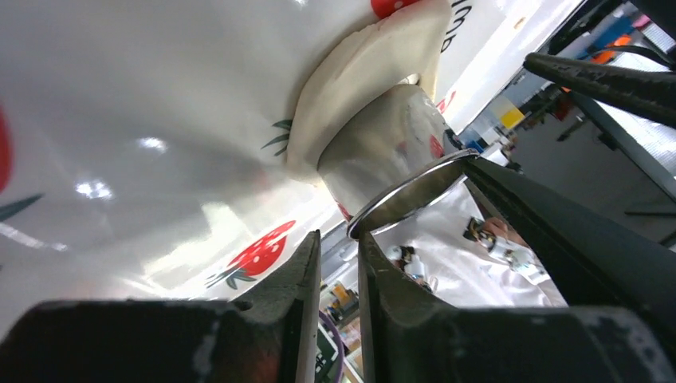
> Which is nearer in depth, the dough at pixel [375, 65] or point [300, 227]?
dough at pixel [375, 65]
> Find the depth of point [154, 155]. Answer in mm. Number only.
75
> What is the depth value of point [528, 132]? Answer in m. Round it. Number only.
4.05
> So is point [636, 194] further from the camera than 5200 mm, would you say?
No.
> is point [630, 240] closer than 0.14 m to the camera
Yes.
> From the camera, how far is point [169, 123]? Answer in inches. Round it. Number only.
3
